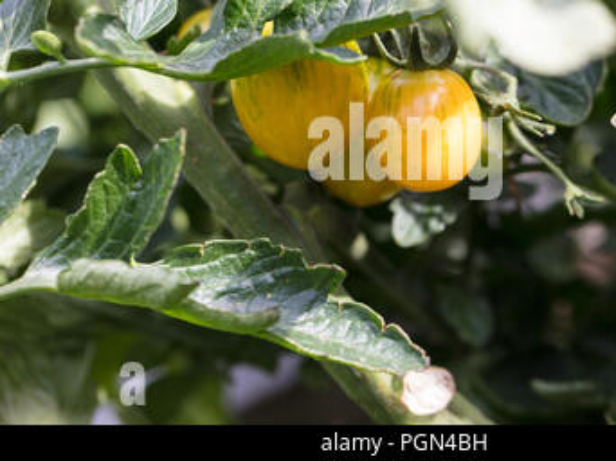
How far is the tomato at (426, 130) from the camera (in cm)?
52.8
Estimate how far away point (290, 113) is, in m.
0.528
